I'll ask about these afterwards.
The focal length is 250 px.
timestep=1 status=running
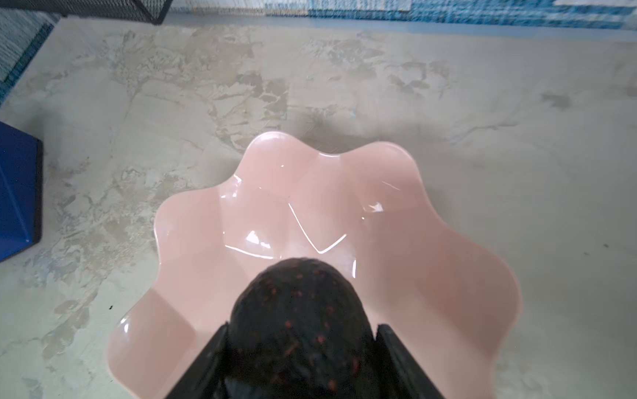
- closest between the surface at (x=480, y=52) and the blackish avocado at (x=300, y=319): the blackish avocado at (x=300, y=319)
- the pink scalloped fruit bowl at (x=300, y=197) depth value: 217 millimetres
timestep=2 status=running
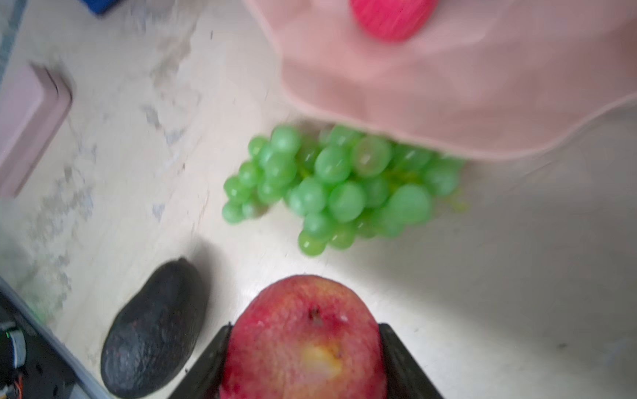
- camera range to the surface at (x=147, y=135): 251 millimetres
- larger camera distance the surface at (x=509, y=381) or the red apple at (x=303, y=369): the surface at (x=509, y=381)
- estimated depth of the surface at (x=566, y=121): 112 millimetres
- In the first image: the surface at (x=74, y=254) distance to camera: 265 millimetres
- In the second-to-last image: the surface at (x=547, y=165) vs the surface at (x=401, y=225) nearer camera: the surface at (x=401, y=225)
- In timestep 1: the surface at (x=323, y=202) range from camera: 214 millimetres
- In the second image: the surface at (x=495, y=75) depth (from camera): 155 millimetres
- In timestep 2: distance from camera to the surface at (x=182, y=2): 255 millimetres
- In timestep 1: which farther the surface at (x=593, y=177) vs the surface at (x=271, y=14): the surface at (x=271, y=14)
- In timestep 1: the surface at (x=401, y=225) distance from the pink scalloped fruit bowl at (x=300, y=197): 86 millimetres
